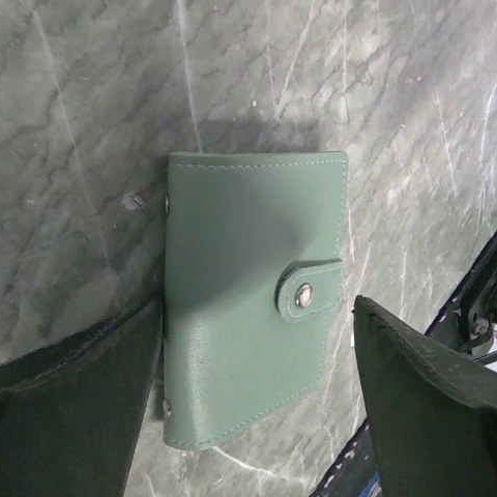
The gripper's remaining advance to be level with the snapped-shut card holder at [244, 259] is 12 millimetres.
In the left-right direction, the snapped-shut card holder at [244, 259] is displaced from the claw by 4 millimetres left.
